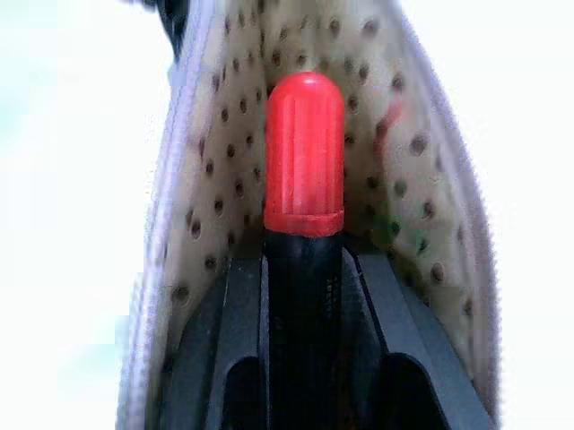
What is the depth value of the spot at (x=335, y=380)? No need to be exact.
8 centimetres
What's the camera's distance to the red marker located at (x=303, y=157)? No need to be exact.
8 centimetres
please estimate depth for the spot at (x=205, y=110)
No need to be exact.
8 centimetres
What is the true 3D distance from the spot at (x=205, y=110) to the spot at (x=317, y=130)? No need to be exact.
3 centimetres
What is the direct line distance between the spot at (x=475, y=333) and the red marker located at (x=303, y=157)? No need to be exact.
5 centimetres
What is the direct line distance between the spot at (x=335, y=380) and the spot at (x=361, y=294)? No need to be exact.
3 centimetres
